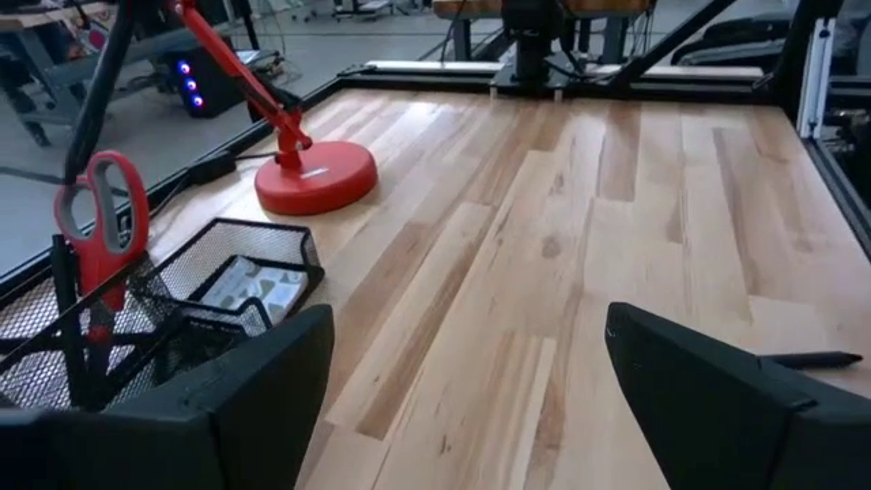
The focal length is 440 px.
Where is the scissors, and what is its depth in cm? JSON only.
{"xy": [106, 247], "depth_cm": 28.0}
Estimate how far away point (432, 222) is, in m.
0.47
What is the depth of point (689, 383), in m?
0.08
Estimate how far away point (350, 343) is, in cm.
34.8
